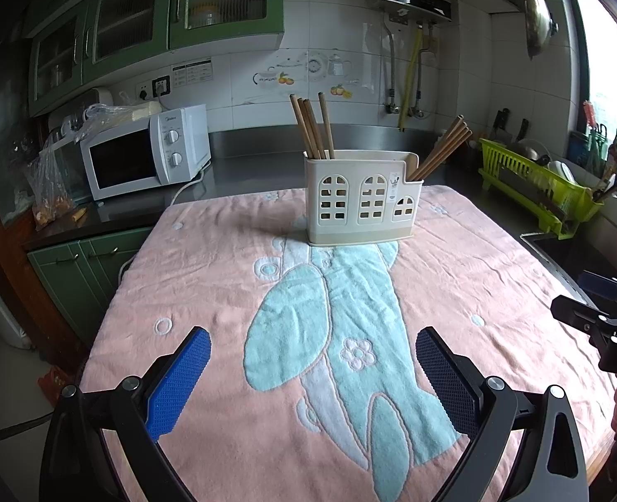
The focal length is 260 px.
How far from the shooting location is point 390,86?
0.964 metres

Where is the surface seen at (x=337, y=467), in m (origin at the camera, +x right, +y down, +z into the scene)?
(0.023, 0.177, 0.153)

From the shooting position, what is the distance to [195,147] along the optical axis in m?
0.755

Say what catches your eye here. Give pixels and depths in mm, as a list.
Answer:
- white holder (361, 195): 374 mm
- chopsticks (313, 127): 297 mm
- pink towel (212, 279): 348 mm

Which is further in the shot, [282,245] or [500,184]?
[500,184]

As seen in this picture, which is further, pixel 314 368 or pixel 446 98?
pixel 446 98

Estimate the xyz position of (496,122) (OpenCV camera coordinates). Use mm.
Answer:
(903, -629, 871)

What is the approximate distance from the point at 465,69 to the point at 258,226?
46.34 inches

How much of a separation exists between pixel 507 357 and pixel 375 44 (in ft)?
4.023

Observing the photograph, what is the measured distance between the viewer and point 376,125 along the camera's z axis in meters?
1.073

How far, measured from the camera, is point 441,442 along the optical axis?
159 mm

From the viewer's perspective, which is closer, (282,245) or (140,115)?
(282,245)

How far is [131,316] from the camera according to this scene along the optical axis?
0.921ft

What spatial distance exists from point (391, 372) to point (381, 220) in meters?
0.249

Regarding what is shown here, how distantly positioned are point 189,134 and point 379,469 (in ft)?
2.901

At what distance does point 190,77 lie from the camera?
2.664 feet

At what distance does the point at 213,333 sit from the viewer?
27.1 cm

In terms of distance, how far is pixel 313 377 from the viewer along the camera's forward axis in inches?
9.03
